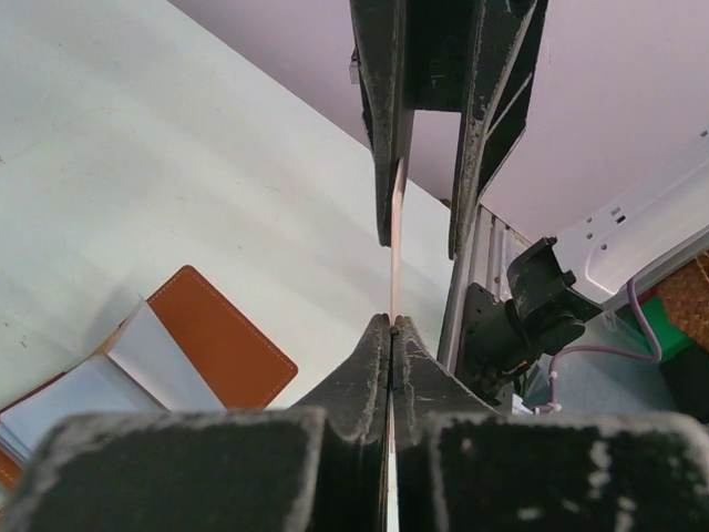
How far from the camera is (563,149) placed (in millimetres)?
681

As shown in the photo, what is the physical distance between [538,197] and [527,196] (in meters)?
0.017

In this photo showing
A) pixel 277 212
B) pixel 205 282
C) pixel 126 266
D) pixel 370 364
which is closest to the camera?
pixel 370 364

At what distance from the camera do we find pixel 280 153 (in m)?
0.564

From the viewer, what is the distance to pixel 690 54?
56.5 centimetres

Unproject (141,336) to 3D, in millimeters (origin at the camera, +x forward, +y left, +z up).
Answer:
(291, 125, -41)

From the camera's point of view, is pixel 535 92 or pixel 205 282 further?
pixel 535 92

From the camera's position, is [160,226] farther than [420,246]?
No

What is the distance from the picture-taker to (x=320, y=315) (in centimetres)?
44.2

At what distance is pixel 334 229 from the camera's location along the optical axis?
53.0 cm

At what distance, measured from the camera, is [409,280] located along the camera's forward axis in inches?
21.42

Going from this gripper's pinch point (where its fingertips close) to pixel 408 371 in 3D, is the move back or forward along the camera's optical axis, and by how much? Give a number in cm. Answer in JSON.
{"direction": "back", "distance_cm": 5.5}

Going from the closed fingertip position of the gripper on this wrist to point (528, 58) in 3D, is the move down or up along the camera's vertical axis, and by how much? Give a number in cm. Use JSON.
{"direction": "up", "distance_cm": 9.8}

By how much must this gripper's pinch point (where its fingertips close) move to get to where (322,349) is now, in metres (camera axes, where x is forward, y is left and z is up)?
(0.269, 0.039, -0.054)

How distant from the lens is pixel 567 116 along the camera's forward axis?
65.3 cm

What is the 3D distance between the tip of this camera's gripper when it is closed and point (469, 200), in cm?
4.8

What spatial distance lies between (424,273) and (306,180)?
0.580ft

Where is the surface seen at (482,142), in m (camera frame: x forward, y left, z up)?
(0.151, -0.042, 0.040)

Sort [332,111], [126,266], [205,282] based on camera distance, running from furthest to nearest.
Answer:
[332,111]
[126,266]
[205,282]

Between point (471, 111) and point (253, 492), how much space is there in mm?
142

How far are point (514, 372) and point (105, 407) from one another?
1.245ft

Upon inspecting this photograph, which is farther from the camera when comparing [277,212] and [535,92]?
[535,92]

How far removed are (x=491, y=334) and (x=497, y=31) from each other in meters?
0.391

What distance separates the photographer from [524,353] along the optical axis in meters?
0.473

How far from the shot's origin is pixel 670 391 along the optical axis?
70.8 centimetres

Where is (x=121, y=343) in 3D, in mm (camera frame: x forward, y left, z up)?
(289, 135, -45)

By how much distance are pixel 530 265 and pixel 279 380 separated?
0.890 ft
